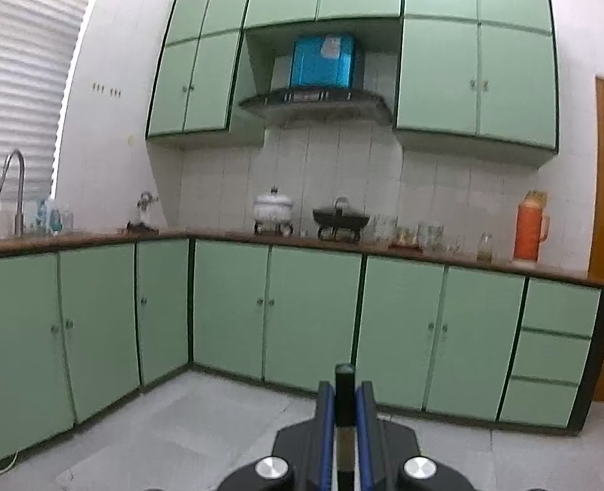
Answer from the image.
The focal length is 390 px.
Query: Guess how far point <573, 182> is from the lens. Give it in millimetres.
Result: 1809 millimetres
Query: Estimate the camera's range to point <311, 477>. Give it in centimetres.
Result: 7 centimetres
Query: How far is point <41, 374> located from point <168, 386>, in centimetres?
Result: 82 centimetres
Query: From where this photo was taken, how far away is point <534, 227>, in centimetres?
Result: 150 centimetres
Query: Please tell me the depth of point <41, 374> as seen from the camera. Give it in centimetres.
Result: 112 centimetres
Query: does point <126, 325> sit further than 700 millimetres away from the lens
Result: yes
